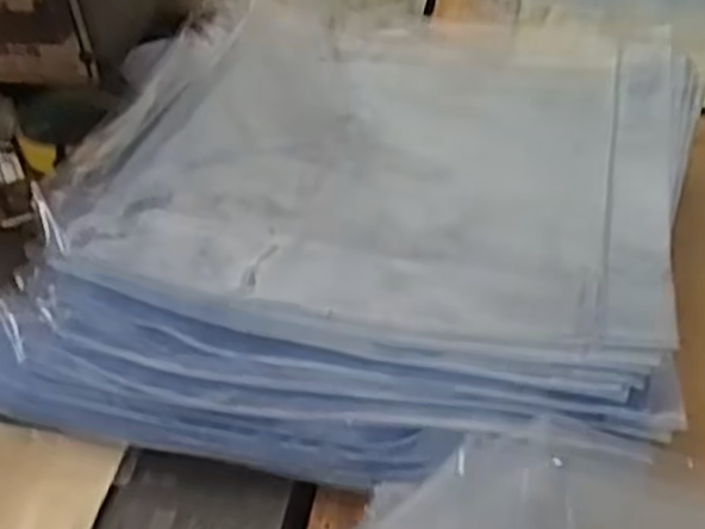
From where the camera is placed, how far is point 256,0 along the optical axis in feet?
2.04

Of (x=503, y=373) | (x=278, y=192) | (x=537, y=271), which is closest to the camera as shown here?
(x=503, y=373)

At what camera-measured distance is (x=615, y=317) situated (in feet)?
1.34

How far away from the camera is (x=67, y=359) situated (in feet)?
1.38

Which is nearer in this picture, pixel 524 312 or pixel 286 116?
pixel 524 312

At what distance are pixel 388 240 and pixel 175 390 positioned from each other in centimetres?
13.4

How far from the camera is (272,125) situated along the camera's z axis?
1.758 feet

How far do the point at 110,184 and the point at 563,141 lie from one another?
25.1 cm

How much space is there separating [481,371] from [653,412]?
70 millimetres

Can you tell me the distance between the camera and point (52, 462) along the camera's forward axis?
422 millimetres

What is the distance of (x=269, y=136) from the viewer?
1.735ft

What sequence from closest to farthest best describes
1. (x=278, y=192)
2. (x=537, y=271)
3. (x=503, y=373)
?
(x=503, y=373)
(x=537, y=271)
(x=278, y=192)

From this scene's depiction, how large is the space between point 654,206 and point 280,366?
0.688 feet

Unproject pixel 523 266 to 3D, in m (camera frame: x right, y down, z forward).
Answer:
(0.083, 0.001, 0.448)

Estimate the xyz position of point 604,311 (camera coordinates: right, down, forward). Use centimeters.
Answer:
(11.3, 2.1, 41.4)

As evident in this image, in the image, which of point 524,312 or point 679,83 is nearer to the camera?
point 524,312

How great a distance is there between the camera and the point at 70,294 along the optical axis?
0.43 metres

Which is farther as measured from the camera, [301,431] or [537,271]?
[537,271]

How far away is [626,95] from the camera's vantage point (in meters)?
0.53

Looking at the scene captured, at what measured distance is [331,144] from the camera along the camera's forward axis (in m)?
0.53

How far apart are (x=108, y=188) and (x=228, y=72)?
5.05 inches

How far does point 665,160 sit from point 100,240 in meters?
0.30

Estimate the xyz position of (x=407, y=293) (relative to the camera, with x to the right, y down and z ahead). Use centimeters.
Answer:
(2.6, 1.4, 43.6)
